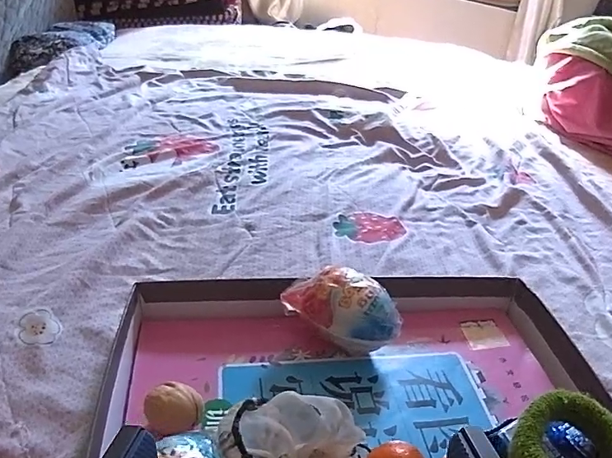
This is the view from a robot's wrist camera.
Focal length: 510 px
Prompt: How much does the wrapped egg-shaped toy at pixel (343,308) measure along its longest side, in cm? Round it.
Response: 7 cm

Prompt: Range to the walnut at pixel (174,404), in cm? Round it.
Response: 27 cm

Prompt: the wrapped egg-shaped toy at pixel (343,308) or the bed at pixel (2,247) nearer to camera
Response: The wrapped egg-shaped toy

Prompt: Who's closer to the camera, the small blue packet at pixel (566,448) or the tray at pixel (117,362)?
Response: The small blue packet

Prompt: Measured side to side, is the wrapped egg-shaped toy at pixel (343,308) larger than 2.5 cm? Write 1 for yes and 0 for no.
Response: 1

